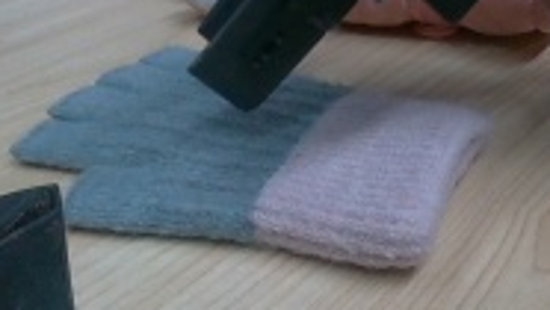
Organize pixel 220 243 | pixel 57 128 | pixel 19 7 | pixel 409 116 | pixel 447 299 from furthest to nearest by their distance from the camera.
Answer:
pixel 19 7 → pixel 57 128 → pixel 409 116 → pixel 220 243 → pixel 447 299

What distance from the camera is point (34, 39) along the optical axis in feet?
1.11

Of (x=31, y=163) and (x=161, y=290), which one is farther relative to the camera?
(x=31, y=163)

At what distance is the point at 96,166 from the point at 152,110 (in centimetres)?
3.5

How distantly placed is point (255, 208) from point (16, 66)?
0.18 m

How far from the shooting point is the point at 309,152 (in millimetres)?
212

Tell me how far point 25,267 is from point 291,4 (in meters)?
0.13

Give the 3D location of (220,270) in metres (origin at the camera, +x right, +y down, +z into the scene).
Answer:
(-0.016, 0.034, 0.186)

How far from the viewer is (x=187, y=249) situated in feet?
0.64

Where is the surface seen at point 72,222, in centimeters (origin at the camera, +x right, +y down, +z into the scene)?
(-6.3, 2.2, 20.6)

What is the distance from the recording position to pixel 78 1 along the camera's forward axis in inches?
15.02

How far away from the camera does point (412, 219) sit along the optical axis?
0.18m

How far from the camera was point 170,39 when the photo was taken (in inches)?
12.89

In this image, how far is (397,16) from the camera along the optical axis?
30.4cm

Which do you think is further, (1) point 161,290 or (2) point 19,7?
(2) point 19,7

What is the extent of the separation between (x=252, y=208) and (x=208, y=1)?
16.5 centimetres

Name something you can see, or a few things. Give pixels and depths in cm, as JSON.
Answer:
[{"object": "grey glove", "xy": [252, 155], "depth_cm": 21.7}]

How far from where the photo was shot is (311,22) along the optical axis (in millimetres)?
192
